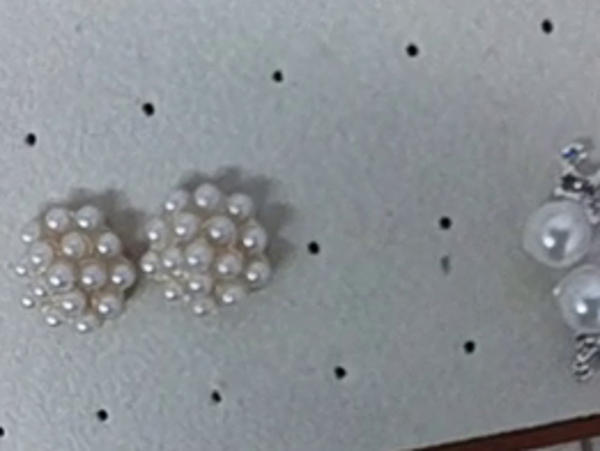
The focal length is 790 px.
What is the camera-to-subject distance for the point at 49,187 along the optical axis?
0.09m

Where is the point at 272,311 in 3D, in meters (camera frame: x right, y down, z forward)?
(-0.003, 0.009, 0.086)

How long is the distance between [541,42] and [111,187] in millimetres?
49

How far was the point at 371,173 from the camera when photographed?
0.271 ft

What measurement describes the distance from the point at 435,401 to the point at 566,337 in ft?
0.05

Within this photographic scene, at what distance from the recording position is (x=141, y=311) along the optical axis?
87 mm

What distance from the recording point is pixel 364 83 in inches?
3.20

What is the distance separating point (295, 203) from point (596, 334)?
0.04 meters

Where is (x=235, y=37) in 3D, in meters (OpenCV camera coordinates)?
(-0.007, -0.020, 0.082)

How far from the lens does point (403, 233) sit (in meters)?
0.08

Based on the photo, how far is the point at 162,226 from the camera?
0.08 metres

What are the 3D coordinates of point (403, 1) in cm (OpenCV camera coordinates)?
(1.0, -2.3, 7.9)

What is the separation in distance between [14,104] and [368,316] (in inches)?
1.82

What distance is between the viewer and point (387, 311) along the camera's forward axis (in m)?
0.09

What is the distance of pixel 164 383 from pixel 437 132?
0.04m

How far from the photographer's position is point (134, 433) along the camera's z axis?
0.294 feet

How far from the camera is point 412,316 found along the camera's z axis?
0.276 feet
